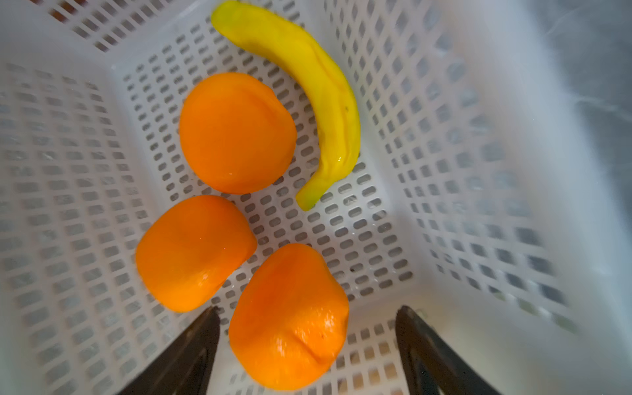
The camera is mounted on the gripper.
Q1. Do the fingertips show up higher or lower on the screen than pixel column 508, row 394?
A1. Higher

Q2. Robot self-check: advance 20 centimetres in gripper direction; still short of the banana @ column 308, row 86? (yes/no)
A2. No

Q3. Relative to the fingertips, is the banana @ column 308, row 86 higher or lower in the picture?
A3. Higher

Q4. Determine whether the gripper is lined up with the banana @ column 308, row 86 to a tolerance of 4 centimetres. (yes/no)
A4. No

